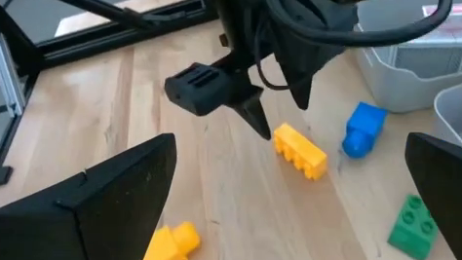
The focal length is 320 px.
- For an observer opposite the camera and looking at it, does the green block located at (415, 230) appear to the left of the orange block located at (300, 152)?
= yes
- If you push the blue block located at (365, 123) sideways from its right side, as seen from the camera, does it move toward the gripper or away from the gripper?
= toward the gripper
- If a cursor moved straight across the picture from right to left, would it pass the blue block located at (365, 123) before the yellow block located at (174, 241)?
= yes
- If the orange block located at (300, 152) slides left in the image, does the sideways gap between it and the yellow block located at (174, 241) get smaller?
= yes
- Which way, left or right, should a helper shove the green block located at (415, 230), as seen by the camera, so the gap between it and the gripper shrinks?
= left
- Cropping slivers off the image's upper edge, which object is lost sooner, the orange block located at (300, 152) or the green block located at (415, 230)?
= the orange block
